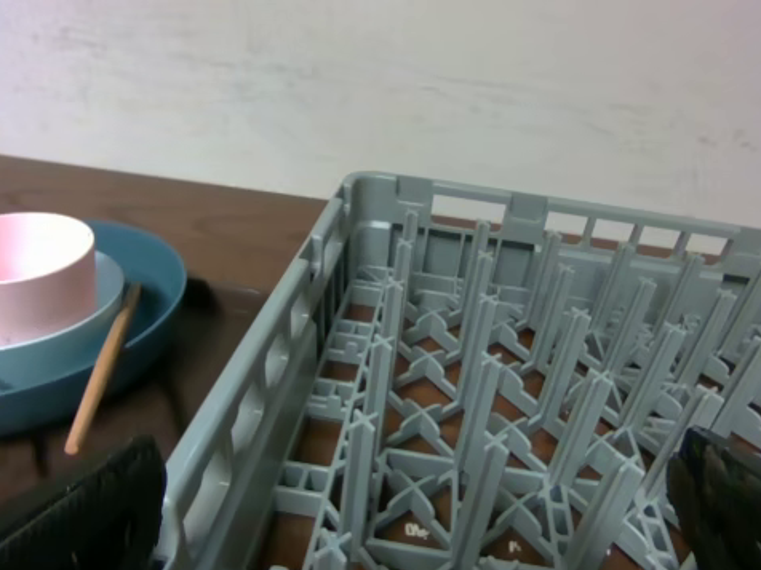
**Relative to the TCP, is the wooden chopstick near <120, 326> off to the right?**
no

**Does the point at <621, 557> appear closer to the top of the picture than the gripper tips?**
No.

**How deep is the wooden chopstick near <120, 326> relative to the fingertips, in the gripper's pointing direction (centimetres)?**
That'd be 18.6 cm.

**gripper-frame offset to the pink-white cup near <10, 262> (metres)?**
It's 0.233 m left, 0.041 m down and 0.204 m forward.

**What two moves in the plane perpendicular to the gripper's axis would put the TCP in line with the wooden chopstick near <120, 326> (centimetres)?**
Shift 16.7 cm left and 7.4 cm down.

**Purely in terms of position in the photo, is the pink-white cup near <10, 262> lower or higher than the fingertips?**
The pink-white cup near <10, 262> is higher in the photo.

